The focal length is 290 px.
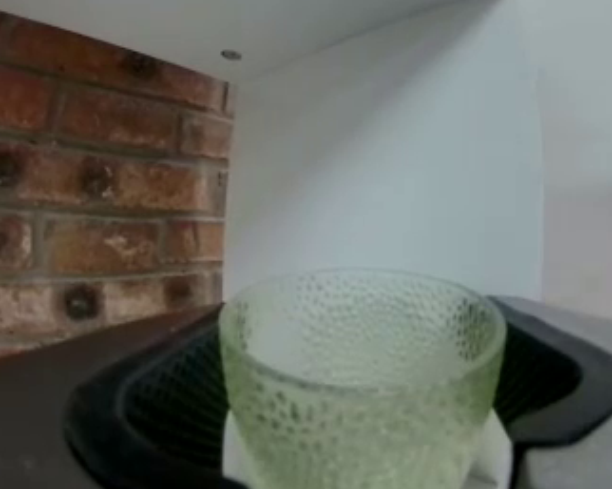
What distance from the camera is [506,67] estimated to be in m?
0.083

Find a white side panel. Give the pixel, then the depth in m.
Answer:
(381, 160), 0.133 m

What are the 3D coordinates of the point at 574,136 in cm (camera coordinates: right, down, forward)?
(36.6, -12.9, 26.6)

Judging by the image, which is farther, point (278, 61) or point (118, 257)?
point (118, 257)

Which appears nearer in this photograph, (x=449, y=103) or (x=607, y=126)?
(x=449, y=103)

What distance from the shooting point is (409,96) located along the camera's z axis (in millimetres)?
117

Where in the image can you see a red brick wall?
[40,181]

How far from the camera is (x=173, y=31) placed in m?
0.140

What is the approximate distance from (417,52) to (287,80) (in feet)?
0.324

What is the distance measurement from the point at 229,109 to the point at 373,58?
234 mm

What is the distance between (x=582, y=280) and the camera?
0.948 feet

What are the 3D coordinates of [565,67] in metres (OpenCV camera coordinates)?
(0.368, -0.236, 0.251)

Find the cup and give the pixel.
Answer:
(365, 446)

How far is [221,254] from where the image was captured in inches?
13.52

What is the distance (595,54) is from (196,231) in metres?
0.582

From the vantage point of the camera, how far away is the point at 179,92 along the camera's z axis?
10.76 inches

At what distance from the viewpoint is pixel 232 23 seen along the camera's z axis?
13.1 cm

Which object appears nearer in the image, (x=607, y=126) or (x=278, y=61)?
(x=278, y=61)

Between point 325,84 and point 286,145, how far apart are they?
49mm

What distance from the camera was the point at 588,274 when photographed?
11.13 inches
